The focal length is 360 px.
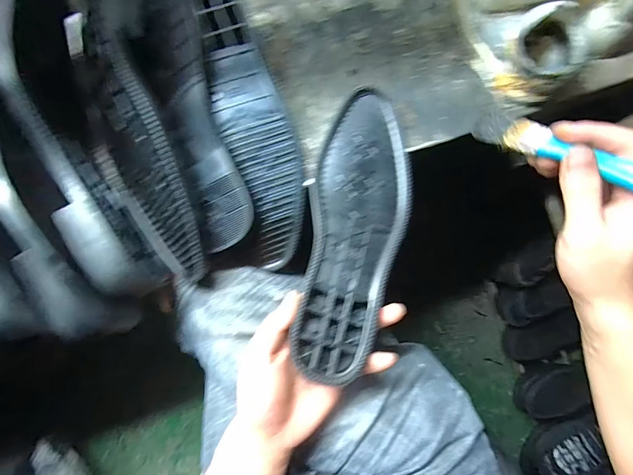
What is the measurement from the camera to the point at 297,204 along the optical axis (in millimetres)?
356

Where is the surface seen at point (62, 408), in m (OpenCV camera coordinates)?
(-0.618, 0.422, 0.949)

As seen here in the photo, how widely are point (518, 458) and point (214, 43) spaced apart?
1.232 m

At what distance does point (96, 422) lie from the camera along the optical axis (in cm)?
99.7

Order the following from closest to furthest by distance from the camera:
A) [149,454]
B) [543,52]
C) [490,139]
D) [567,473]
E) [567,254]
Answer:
[567,254]
[490,139]
[543,52]
[567,473]
[149,454]

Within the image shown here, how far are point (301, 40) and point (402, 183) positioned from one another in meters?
0.182

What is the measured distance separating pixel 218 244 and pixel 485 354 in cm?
98.0

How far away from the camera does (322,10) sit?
37.5 centimetres

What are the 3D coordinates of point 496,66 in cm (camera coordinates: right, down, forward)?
(18.7, -17.6, 35.0)

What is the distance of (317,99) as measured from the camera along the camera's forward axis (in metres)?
0.366

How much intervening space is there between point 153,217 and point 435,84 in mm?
310

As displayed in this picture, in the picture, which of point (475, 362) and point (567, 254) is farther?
point (475, 362)

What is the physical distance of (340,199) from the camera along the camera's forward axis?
34.4 centimetres

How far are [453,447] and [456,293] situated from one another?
28.91 inches

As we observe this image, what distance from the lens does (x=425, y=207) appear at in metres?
1.041

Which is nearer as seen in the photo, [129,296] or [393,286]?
[129,296]

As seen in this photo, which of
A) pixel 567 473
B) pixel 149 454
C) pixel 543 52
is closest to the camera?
pixel 543 52

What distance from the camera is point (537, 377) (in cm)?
83.4

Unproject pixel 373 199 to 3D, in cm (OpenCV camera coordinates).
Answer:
(5.7, -3.8, 34.8)

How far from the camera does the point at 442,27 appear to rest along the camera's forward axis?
1.221ft

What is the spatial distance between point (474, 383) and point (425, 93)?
0.967m

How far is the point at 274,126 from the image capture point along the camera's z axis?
342mm
